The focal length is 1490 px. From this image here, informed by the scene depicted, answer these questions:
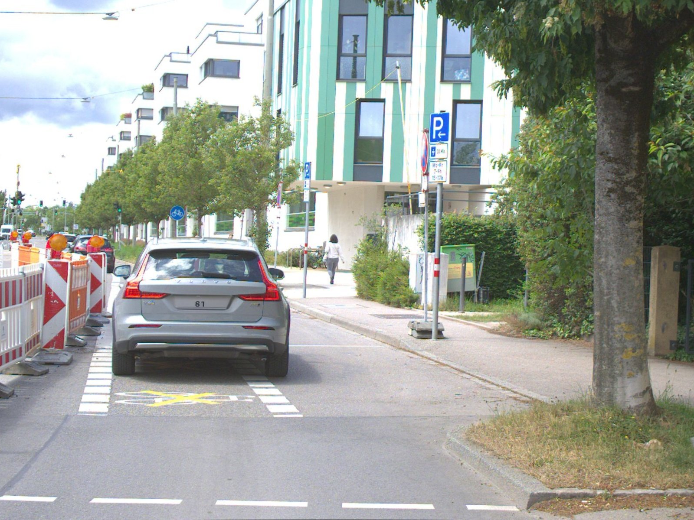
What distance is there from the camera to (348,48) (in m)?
58.2

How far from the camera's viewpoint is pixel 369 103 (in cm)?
5806

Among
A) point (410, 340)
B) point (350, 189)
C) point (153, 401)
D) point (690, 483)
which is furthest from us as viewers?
point (350, 189)

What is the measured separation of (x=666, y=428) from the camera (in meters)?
10.3

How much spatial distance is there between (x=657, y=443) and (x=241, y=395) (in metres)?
5.05

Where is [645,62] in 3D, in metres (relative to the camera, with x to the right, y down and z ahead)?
(2.06, -1.35, 10.28)

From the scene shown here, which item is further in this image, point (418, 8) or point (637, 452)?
point (418, 8)

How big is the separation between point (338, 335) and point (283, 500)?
590 inches

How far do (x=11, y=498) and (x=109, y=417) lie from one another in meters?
3.86

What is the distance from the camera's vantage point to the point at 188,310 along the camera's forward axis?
14.3m

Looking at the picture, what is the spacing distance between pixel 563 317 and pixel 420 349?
10.4 feet

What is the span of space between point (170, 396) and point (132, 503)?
5.52m

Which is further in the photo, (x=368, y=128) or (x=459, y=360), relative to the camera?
(x=368, y=128)

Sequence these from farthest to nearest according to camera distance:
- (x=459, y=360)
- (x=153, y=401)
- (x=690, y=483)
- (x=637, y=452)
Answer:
1. (x=459, y=360)
2. (x=153, y=401)
3. (x=637, y=452)
4. (x=690, y=483)

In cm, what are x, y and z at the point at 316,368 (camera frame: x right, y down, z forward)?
(-35, 125, 1736)

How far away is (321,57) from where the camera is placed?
58.7 meters

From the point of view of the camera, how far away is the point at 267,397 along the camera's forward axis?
14056mm

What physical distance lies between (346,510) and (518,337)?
46.0ft

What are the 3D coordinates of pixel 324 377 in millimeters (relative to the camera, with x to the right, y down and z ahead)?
(-241, 1268, 16086)

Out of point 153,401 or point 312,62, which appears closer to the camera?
point 153,401

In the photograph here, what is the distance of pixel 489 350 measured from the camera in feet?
65.6

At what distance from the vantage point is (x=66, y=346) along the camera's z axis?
55.8 feet

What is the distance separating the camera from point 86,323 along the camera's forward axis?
2023 centimetres
